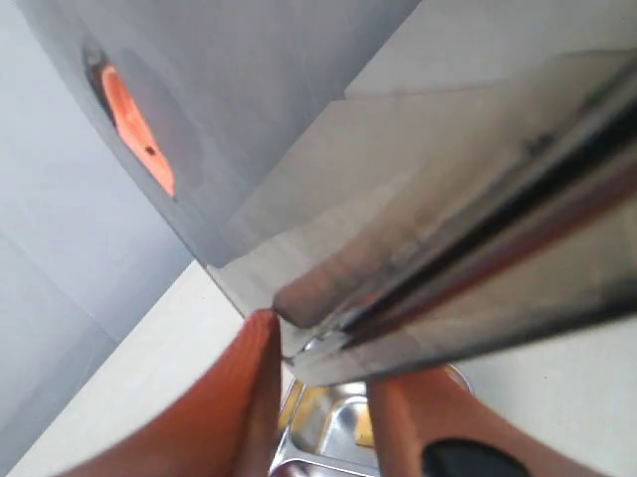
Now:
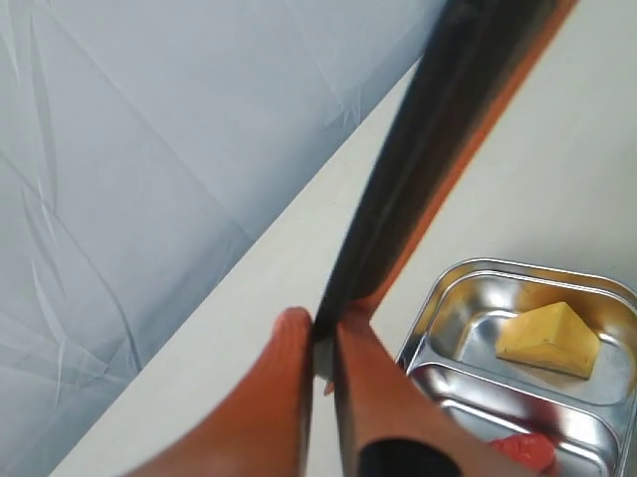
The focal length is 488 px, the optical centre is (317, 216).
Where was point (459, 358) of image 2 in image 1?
[321, 450]
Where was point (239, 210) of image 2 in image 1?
[101, 311]
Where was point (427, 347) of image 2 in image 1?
[288, 443]
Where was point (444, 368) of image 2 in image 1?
[305, 463]
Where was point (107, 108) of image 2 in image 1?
out of view
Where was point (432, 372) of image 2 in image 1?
[293, 468]
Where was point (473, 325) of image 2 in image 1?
[334, 414]
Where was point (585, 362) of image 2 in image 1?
hidden
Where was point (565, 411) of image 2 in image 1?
out of view
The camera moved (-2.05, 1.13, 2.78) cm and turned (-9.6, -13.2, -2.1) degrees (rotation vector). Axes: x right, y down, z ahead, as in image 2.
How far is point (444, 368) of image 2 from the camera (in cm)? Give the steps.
Same point in image 1: (305, 463)
Lens distortion: small
Without the rotation = (305, 463) rotated by (9.6, 13.2, 2.1) degrees = (409, 372)
Parallax in x = 409 - 444 = -35 px
Pixels from centre = 409 - 317 = 92 px
Depth = (focal length * move right - pixels from centre * move ahead) / parallax = (488 * (-2.05) - 92 * 2.78) / (-35) = (-1000.4 - 255.76) / (-35) = -1256.16 / (-35) = 35.9 cm
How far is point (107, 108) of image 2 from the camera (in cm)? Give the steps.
Same point in image 1: out of view, so can't triangulate
Depth by eye ≈ 51.6 cm
